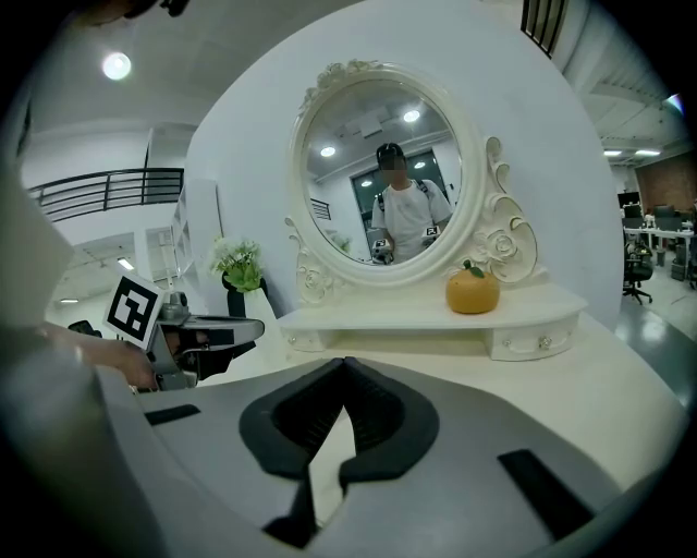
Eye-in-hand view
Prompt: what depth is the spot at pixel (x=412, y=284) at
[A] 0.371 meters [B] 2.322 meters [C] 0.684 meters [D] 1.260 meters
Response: [A]

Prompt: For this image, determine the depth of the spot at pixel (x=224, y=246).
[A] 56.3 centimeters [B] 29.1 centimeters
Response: [B]

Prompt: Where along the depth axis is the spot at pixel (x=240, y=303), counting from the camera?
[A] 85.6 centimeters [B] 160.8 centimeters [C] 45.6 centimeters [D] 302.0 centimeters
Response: [A]

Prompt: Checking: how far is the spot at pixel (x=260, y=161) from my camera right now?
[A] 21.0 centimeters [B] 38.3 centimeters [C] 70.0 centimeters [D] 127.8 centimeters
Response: [C]

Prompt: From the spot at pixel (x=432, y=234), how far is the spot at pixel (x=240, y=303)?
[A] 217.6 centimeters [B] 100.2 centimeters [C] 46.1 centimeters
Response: [B]

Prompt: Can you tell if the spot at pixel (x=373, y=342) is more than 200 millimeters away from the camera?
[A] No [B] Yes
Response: [B]

